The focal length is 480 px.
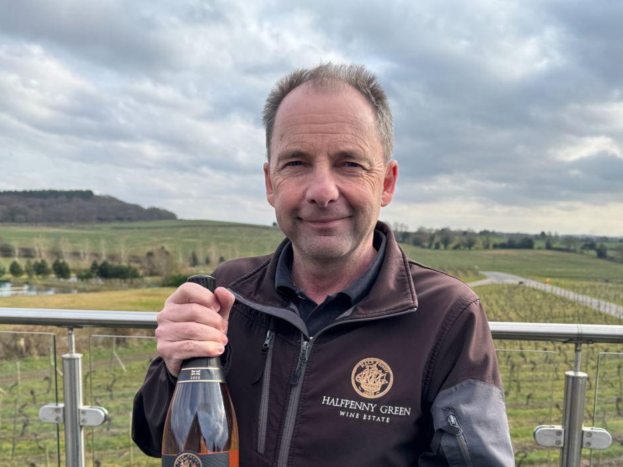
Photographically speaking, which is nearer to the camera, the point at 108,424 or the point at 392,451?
the point at 392,451

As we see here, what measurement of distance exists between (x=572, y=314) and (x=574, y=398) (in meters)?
63.7

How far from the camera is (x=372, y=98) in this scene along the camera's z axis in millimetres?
1812

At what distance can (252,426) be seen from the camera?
1627 millimetres

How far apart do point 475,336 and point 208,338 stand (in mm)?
830

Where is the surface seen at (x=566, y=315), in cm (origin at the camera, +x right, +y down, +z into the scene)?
(3111, 1000, 5659)

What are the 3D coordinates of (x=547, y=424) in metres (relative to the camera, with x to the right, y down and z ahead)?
(1.17, 0.95, 2.31)

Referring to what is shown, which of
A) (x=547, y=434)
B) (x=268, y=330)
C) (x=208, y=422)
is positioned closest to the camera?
(x=208, y=422)

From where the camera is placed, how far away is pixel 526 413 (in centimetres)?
248

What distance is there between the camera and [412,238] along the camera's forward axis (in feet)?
217

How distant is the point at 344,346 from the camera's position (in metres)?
1.57

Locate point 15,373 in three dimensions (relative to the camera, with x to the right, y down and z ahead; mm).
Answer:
(-1642, 778, 2756)

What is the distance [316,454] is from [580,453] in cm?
154

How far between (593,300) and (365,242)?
245 feet

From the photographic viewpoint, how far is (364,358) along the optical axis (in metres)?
1.55

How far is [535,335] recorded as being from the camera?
85.4 inches

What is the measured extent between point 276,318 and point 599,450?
180 centimetres

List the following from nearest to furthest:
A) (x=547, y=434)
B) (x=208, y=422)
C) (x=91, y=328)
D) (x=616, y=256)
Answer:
(x=208, y=422) < (x=547, y=434) < (x=91, y=328) < (x=616, y=256)

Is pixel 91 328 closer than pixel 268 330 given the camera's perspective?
No

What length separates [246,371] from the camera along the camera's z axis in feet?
5.58

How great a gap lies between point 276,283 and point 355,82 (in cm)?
82

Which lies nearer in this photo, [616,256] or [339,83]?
[339,83]

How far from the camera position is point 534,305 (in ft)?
204
